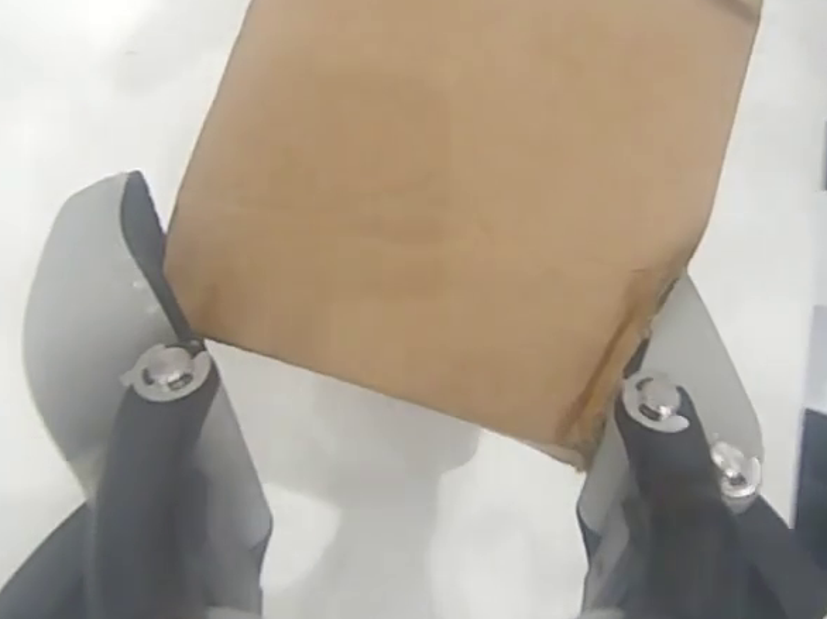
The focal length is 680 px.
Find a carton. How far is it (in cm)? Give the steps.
Location: (462, 165)
Edge pixels: (223, 76), (700, 239)
Span in the image = √((700 − 223)² + (239 − 76)²) = 504 px
Real span ≈ 8.4 cm
Distance = focal length × real span ÷ span in the image = 680 × 8.4 ÷ 504 = 11.3 cm
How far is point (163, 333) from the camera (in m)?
0.093
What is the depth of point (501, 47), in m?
0.114
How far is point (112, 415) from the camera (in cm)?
8.4
